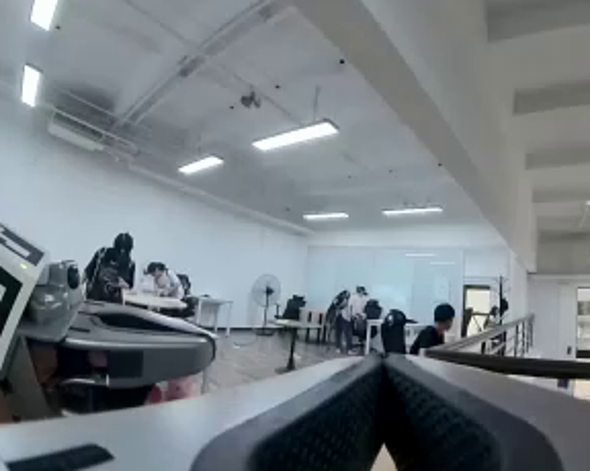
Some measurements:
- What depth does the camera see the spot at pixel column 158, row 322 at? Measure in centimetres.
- 24.9cm.
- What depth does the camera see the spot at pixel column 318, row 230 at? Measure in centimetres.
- 759.5cm.
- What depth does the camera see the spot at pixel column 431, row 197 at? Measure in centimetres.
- 630.3cm.
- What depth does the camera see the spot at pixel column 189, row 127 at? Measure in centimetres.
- 585.6cm.
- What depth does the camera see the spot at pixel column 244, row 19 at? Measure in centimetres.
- 265.3cm.
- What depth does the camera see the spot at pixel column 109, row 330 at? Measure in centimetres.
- 20.8cm.
